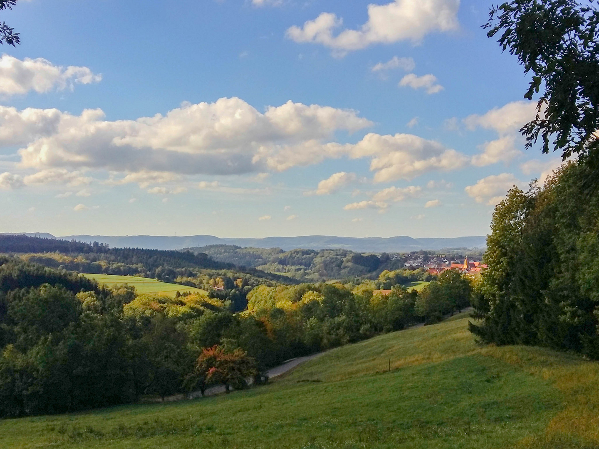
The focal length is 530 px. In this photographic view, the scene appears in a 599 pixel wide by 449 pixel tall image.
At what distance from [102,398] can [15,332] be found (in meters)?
11.0

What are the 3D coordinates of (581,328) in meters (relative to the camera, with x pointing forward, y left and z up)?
(31.84, -17.08, -6.32)

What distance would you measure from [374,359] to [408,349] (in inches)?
136

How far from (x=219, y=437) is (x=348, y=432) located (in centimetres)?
473

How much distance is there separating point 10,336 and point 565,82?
185 feet

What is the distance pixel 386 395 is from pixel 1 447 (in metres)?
16.2

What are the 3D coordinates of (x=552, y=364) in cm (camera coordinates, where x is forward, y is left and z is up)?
(2799, -1345, -745)

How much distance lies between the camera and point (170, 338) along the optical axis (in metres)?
58.6

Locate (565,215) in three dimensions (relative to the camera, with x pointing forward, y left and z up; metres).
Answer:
(29.40, -14.88, 0.50)

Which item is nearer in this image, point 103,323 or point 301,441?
point 301,441

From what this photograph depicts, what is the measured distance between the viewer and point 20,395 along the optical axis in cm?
3675

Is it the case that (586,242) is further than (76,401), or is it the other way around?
(76,401)

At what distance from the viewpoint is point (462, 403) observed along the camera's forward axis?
71.9 feet

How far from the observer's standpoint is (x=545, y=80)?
8200 mm

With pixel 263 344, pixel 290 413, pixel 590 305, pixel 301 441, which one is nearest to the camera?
pixel 301 441

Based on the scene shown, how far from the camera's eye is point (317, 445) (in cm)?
1638

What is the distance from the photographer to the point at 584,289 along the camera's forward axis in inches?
978

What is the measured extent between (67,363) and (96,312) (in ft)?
79.6

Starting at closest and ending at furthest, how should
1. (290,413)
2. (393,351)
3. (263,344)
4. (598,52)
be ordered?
(598,52) < (290,413) < (393,351) < (263,344)

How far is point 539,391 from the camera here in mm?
21920

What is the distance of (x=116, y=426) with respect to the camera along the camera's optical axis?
77.9 ft

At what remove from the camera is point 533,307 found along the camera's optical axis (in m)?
36.8

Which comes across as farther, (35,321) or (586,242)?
(35,321)
